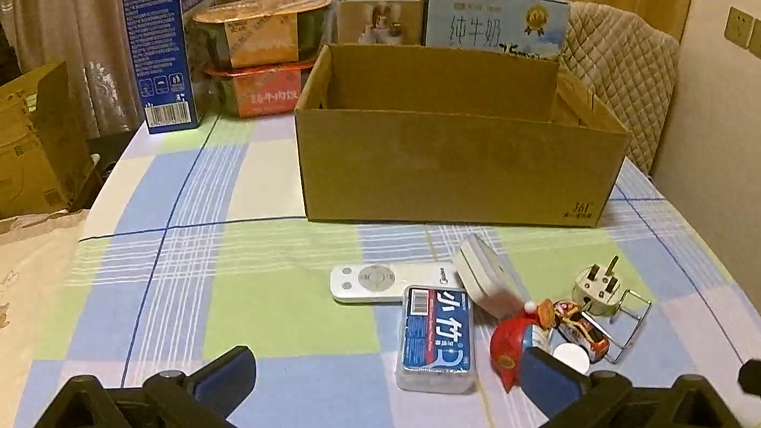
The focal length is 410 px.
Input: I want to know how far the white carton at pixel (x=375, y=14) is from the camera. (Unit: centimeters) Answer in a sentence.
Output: The depth of the white carton at pixel (x=375, y=14) is 52.5 centimeters.
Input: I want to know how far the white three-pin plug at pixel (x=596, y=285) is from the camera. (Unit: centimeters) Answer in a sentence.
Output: The depth of the white three-pin plug at pixel (x=596, y=285) is 34.4 centimeters.
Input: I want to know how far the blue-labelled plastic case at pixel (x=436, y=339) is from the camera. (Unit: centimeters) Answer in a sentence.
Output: The depth of the blue-labelled plastic case at pixel (x=436, y=339) is 28.7 centimeters.
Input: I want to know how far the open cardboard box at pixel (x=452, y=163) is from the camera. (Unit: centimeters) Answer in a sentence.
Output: The depth of the open cardboard box at pixel (x=452, y=163) is 37.3 centimeters.
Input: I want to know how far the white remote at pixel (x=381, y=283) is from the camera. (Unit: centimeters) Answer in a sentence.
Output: The depth of the white remote at pixel (x=381, y=283) is 34.8 centimeters.
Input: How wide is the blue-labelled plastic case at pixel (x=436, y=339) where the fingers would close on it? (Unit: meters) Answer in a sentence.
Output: The blue-labelled plastic case at pixel (x=436, y=339) is roughly 0.052 meters across.
